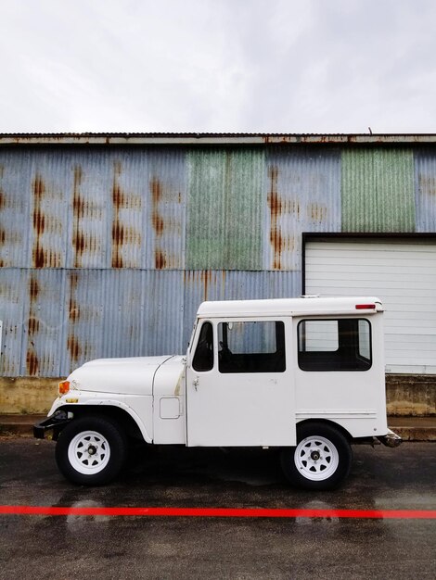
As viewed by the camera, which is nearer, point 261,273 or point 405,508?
point 405,508

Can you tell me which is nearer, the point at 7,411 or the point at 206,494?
the point at 206,494

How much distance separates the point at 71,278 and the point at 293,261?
4577 mm

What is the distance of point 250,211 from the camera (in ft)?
31.1

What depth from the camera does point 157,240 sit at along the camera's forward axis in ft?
31.0

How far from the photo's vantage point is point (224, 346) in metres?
5.34

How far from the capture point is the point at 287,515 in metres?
4.57

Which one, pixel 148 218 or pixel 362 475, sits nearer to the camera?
pixel 362 475

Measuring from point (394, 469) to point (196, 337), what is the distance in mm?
3278

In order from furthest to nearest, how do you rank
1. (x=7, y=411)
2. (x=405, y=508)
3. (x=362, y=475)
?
(x=7, y=411) > (x=362, y=475) > (x=405, y=508)

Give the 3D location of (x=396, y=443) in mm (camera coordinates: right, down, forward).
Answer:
(2024, 1740, 5172)

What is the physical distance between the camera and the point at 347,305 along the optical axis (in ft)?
17.2

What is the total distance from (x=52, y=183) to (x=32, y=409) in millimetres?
4642

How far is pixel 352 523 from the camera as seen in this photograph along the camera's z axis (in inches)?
173

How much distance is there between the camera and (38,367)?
9258 mm

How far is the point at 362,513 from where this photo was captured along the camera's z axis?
464cm

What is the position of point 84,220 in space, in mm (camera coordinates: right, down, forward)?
(-2773, -1440, 9508)

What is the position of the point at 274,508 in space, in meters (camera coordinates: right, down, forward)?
(0.59, 2.28, 4.76)

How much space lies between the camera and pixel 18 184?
9648 mm

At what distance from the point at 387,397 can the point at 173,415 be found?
17.2ft

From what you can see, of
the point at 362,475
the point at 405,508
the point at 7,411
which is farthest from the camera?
the point at 7,411

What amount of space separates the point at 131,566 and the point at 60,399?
2365mm

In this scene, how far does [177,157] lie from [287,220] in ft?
8.75
